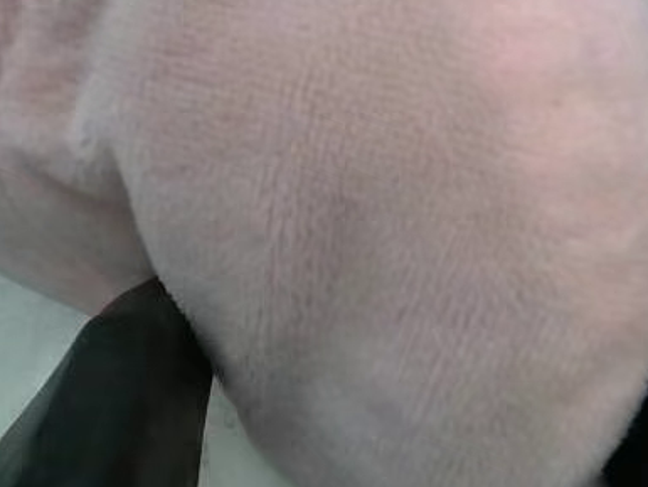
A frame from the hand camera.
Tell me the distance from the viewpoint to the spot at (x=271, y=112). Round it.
Somewhere near 6 cm.
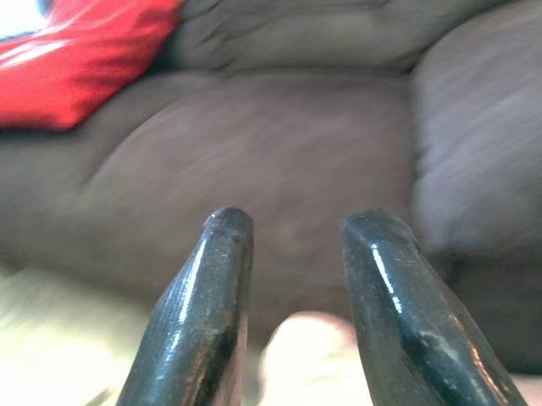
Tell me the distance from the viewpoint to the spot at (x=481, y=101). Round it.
Somewhere near 33 cm.
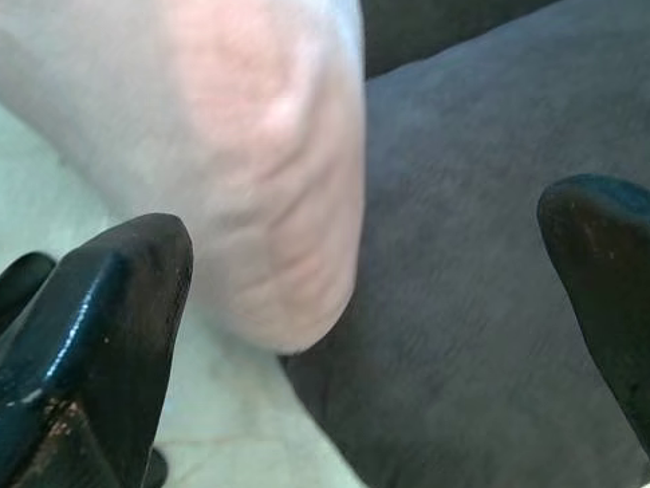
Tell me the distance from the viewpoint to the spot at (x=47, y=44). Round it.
Somewhere near 13 cm.
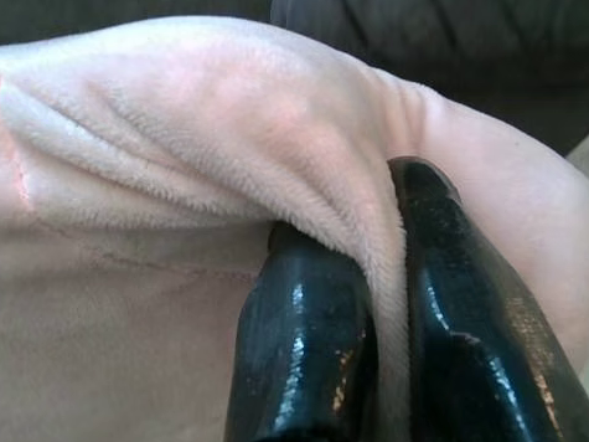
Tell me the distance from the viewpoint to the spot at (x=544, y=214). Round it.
Somewhere near 10 cm.
